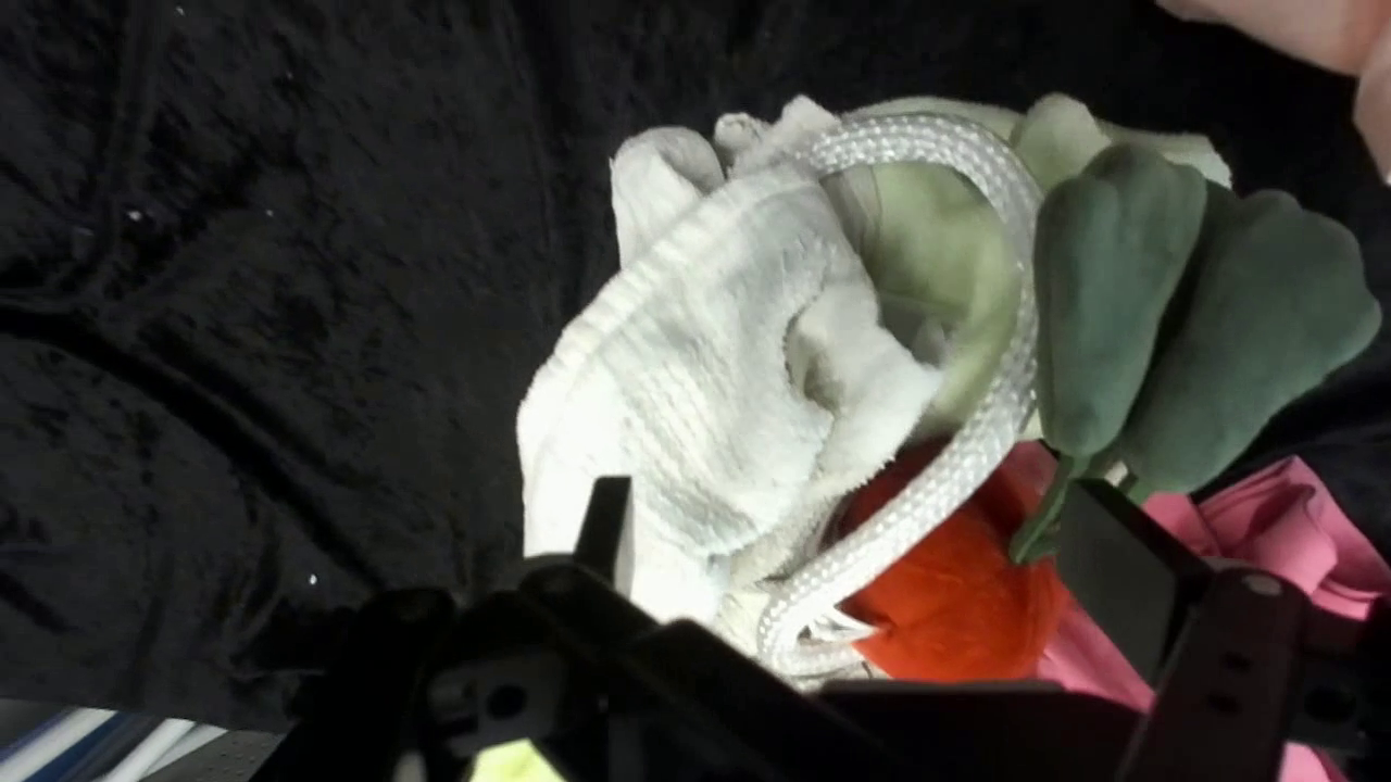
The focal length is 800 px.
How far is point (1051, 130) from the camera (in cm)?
23.3
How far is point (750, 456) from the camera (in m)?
0.231
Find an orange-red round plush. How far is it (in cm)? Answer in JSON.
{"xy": [963, 609], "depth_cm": 23.6}
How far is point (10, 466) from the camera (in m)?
0.463
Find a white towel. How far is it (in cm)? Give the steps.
Location: (731, 389)
Edge pixels: (572, 322), (900, 444)
Size in the image = √((900 − 572)² + (444 − 322)²) = 350 px
Actual size ≈ 10.6 cm
Depth = focal length × actual size / size in the image = 800 × 10.6 / 350 = 24.2 cm
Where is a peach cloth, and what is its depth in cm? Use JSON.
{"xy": [1330, 34], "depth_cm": 21.2}
